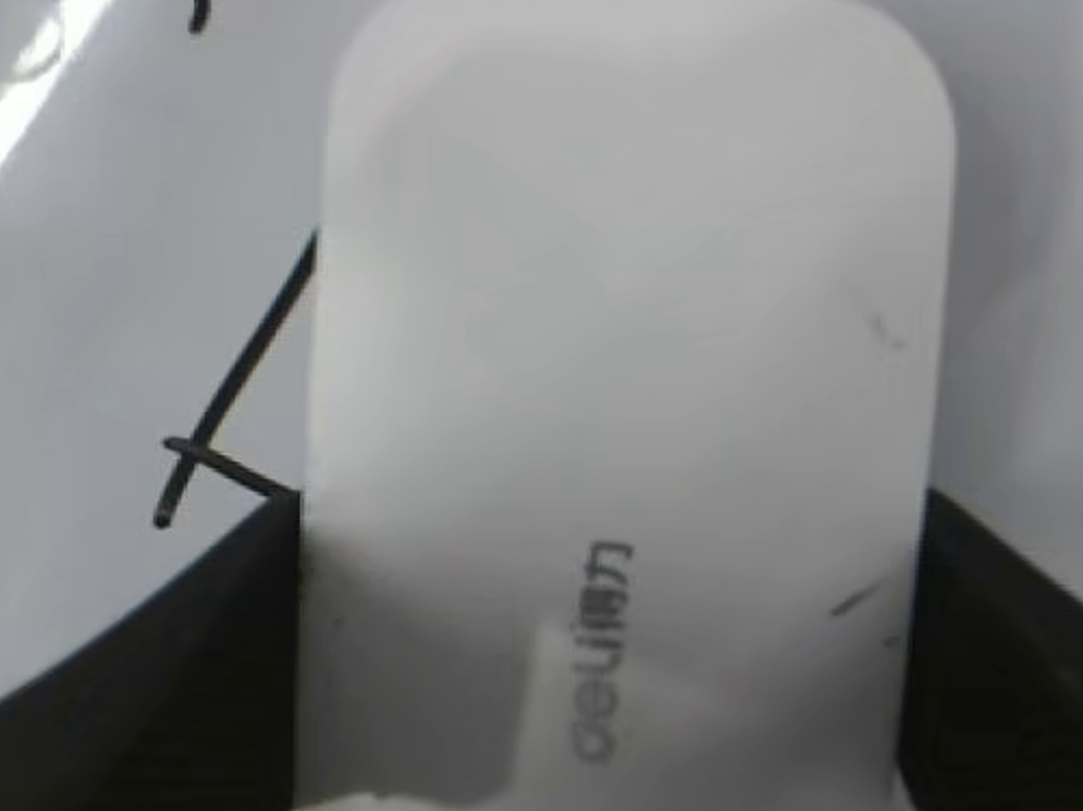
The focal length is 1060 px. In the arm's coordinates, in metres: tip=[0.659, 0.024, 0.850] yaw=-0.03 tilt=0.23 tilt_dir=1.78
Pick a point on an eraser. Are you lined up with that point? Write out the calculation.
Eraser: at (626, 402)
Where the gripper would land: (598, 560)
Offset right in the picture ≈ 0.003 m
Offset up in the picture ≈ 0.023 m
Picture right, in the arm's axes = (cos(yaw), sin(yaw)) = (cos(-0.03), sin(-0.03)) = (1.000, -0.030)
Picture up, in the arm's axes = (-sin(yaw), cos(yaw)) = (0.030, 1.000)
Move = offset right × picture right + offset up × picture up = 0.003 × (1.000, -0.030) + 0.023 × (0.030, 1.000) = (0.004, 0.023) m
Target = tip + move = (0.659, 0.024) + (0.004, 0.023) = (0.663, 0.047) m
Distance to move = √(0.004² + 0.023²) = 0.023 m
Lined up (within 0.02 m)? 0.023 ≥ 0.02, so no
